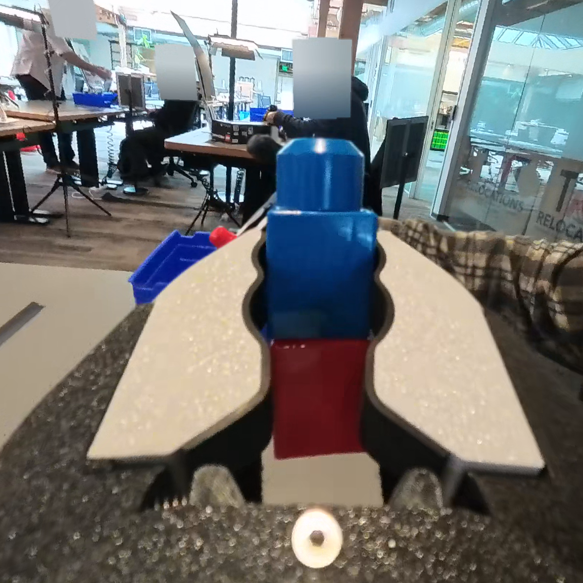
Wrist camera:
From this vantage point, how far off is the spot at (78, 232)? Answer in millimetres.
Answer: 2955
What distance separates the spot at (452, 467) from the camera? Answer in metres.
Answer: 0.06
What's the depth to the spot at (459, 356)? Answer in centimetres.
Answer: 8
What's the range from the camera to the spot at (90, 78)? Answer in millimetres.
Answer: 4127
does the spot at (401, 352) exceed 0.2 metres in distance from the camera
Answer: No.
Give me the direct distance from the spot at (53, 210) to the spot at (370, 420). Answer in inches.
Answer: 151
